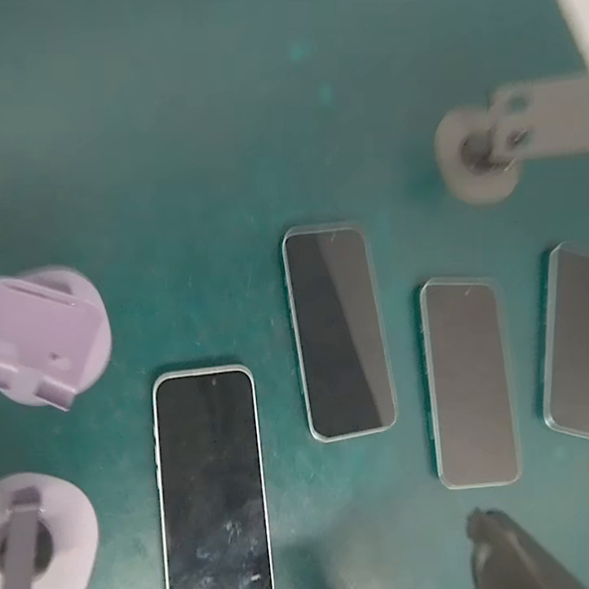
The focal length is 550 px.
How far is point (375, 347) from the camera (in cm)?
42.4
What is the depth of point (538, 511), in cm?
42.9
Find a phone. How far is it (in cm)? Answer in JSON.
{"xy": [204, 400], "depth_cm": 38.9}
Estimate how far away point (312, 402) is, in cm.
40.6
